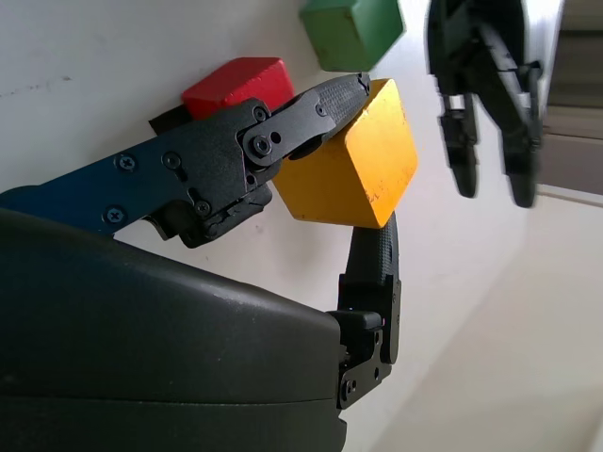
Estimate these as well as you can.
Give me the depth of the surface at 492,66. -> 21.7 cm.
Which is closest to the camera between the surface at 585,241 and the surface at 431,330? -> The surface at 431,330.
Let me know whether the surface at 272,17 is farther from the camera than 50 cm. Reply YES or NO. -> NO.
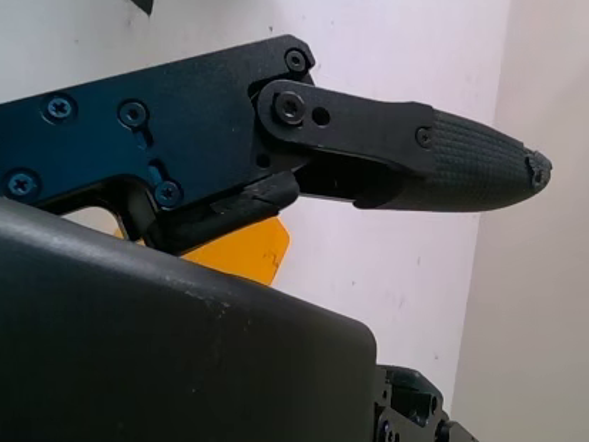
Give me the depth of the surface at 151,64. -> 23.4 cm.
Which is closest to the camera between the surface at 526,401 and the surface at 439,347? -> The surface at 439,347.
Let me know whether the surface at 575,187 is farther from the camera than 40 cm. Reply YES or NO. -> YES.
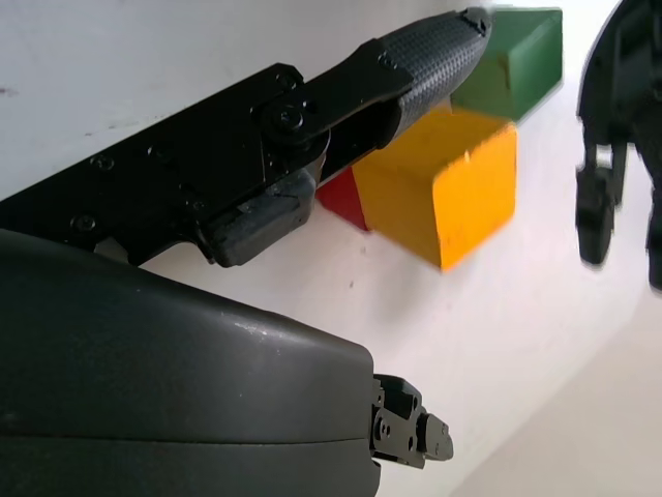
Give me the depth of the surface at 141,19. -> 14.7 cm.
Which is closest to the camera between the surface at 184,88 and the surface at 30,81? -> The surface at 30,81.
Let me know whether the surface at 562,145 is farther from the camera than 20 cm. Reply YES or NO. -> YES.
